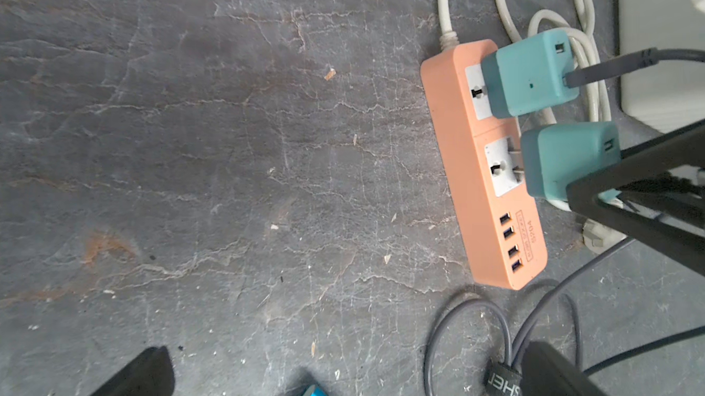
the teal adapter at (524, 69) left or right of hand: Right.
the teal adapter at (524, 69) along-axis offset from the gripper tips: 6.0 inches.
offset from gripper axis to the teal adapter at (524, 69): Right 4.3 inches, then up 1.7 inches.
